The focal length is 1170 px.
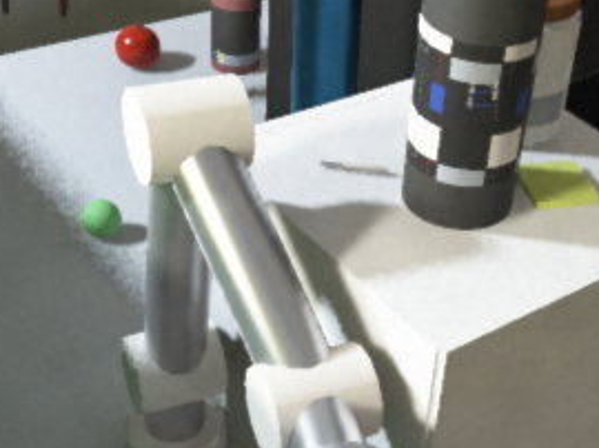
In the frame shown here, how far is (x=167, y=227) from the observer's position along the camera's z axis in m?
0.875

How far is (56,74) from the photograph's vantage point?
5.404ft

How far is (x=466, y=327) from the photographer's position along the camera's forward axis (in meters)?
0.789

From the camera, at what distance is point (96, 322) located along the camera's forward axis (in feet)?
4.052

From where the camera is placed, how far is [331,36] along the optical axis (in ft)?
3.715

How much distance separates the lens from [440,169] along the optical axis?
2.808ft

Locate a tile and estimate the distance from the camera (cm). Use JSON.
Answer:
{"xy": [555, 185], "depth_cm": 92.3}

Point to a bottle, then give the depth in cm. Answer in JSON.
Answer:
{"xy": [482, 23], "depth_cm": 78.1}

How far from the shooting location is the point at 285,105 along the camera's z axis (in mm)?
1445

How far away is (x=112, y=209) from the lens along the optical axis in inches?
52.42
